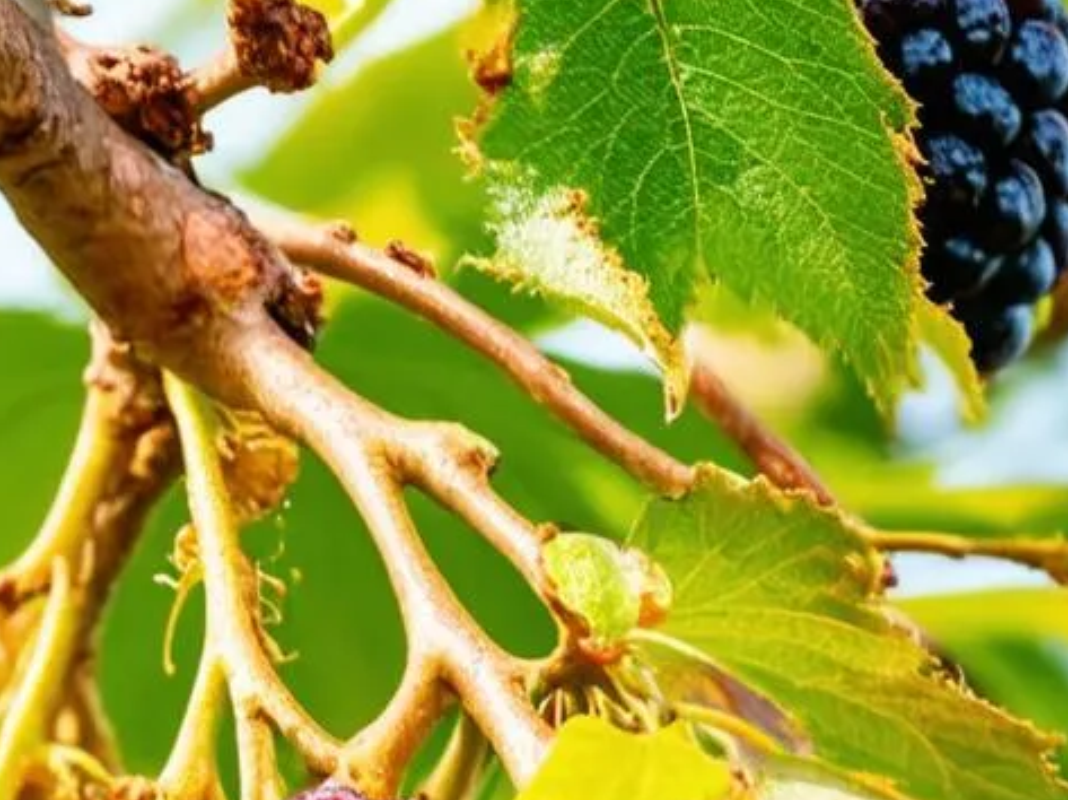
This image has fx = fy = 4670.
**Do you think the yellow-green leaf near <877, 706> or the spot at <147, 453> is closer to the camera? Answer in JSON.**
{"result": "yellow-green leaf near <877, 706>"}

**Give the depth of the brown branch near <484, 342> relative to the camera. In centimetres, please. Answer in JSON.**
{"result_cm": 22.9}

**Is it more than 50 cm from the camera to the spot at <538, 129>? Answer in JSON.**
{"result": false}

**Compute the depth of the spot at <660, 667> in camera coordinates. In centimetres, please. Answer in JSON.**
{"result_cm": 21.2}

